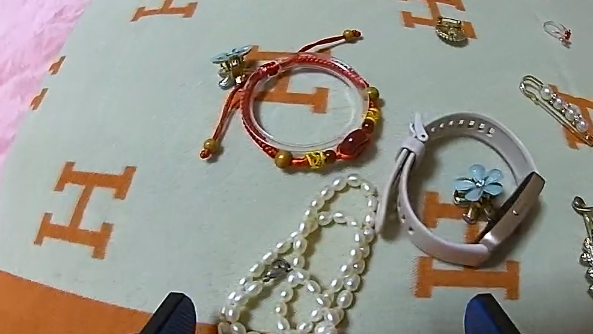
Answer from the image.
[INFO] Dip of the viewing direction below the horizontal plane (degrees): 61
